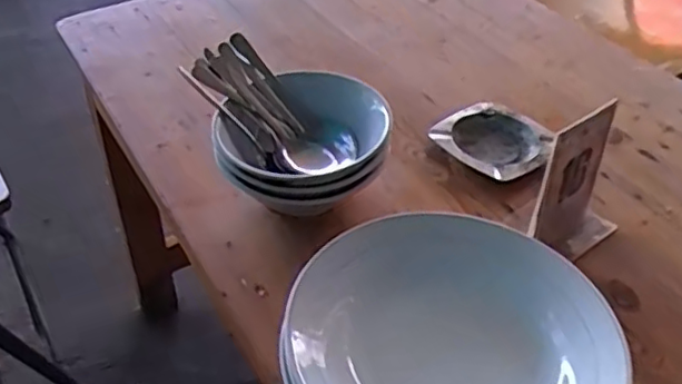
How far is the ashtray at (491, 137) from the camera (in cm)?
71.8
